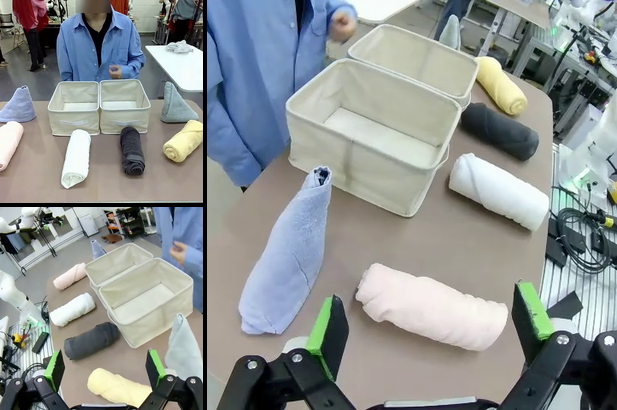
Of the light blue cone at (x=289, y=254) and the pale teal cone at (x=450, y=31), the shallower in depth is the light blue cone.
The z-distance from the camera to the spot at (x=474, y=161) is six hundred thirteen millimetres.
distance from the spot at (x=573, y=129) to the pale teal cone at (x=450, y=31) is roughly one thousand seven hundred fifty-three millimetres
